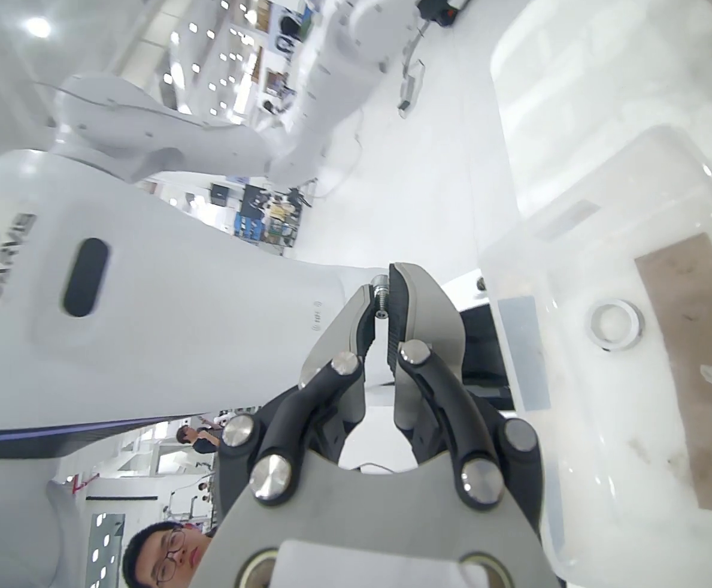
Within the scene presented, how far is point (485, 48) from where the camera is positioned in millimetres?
1478

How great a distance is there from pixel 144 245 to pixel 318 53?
0.962 ft

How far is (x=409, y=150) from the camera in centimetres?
212.3

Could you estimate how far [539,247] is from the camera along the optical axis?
12.44 inches

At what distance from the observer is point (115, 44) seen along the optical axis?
10.551 feet

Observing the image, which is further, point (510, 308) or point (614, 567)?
point (510, 308)

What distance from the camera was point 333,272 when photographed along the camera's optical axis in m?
0.449

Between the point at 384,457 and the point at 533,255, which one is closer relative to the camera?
the point at 533,255

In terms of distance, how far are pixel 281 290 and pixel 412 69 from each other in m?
2.815

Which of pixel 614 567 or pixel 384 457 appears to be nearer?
pixel 614 567

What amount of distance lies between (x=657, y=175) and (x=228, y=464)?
1.248 ft

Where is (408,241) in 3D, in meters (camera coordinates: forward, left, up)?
(1.982, -0.412, 0.401)

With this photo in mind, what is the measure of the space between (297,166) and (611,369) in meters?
0.510

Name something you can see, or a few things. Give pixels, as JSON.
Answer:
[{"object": "white ring", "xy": [615, 323]}]

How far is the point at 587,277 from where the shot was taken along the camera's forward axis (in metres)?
0.265

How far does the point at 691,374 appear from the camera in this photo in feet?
0.627

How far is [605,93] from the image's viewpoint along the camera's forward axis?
258mm

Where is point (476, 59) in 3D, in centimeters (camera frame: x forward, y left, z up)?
(153.9, -77.7, 151.3)
